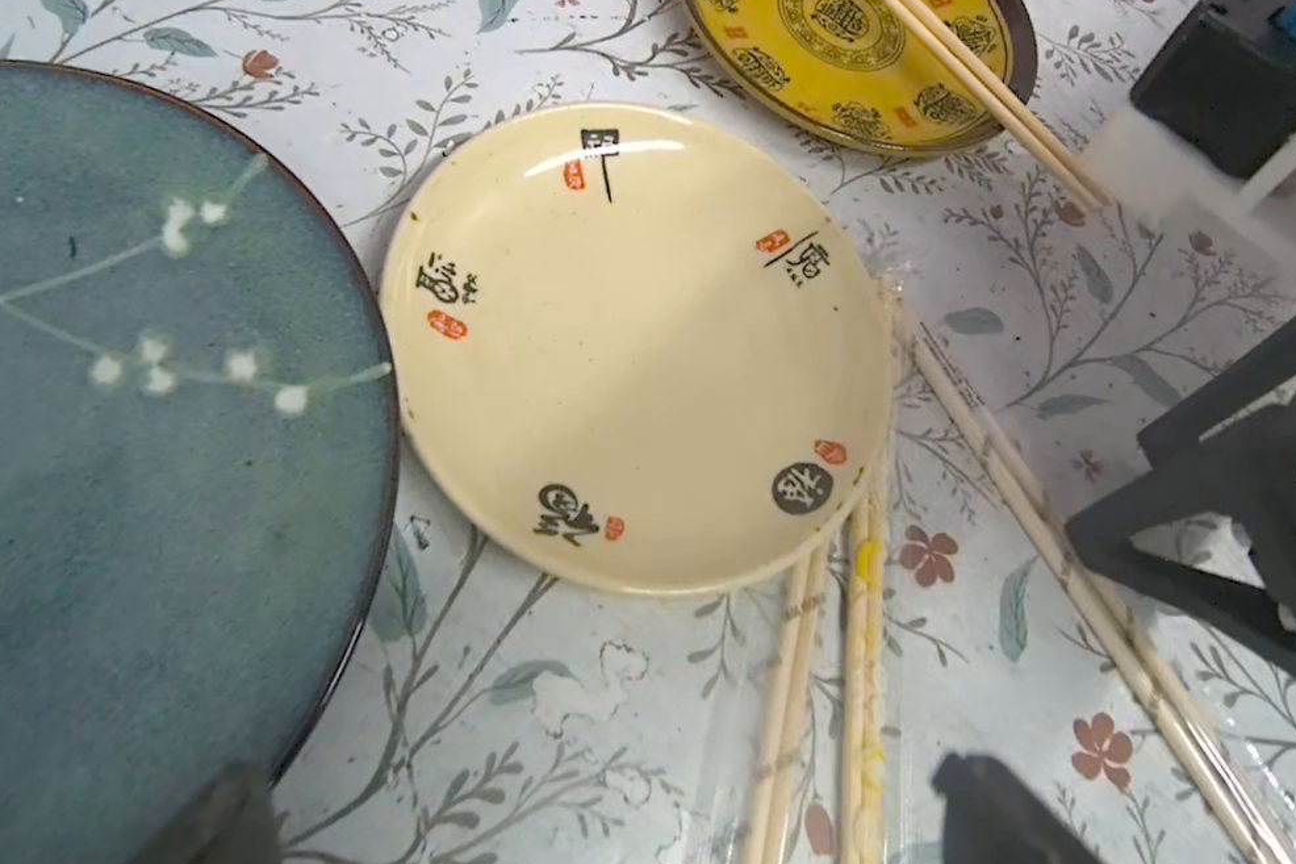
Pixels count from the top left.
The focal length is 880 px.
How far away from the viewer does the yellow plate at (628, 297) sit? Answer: About 269 millimetres
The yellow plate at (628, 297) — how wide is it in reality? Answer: About 148 millimetres
